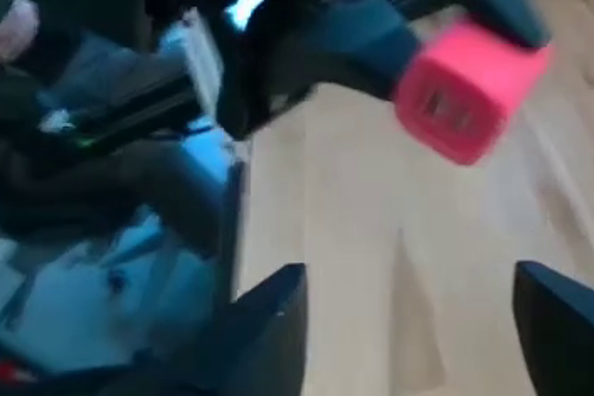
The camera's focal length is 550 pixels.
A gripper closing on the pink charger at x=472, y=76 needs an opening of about 3.1 centimeters.
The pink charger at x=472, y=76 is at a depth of 15.2 centimeters.
